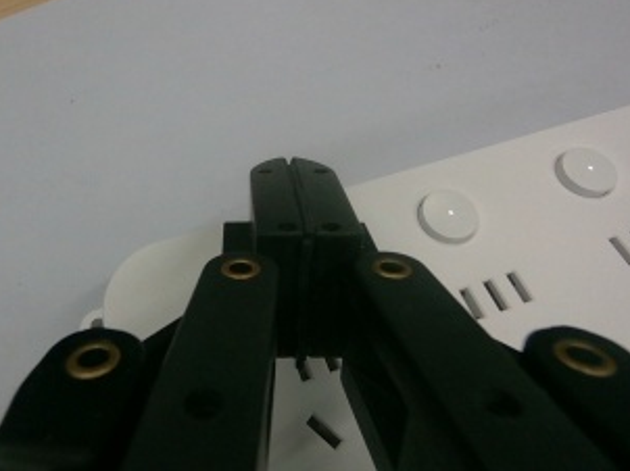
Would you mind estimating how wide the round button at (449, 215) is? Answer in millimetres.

I'd estimate 15 mm.

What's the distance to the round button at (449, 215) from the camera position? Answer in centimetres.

Its depth is about 11.5 cm.

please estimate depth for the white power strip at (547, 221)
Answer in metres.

Estimated at 0.116 m.

